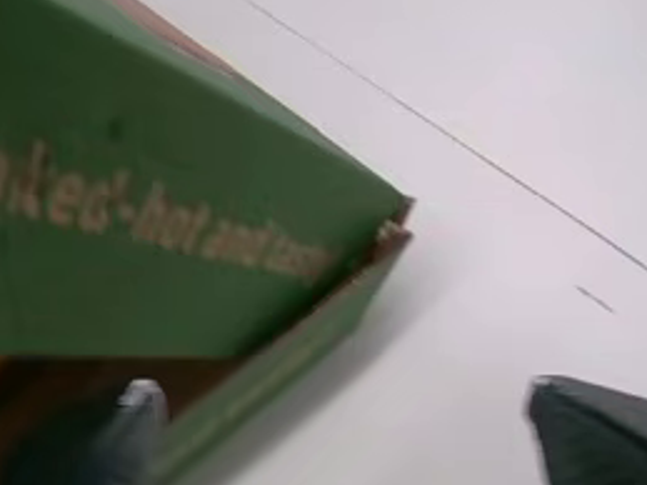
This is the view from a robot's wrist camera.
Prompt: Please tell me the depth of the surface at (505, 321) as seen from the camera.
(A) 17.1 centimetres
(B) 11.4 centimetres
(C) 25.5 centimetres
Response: (C) 25.5 centimetres

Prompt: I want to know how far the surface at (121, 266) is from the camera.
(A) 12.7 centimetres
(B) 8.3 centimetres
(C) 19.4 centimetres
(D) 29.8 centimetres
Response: (A) 12.7 centimetres

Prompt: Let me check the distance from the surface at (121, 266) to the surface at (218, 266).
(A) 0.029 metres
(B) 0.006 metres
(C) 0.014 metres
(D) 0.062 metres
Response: (A) 0.029 metres

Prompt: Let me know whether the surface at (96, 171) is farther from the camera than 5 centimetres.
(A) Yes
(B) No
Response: (A) Yes

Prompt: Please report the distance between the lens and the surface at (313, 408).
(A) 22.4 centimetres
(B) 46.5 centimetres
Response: (A) 22.4 centimetres

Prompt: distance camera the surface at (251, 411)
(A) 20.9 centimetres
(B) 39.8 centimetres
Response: (A) 20.9 centimetres

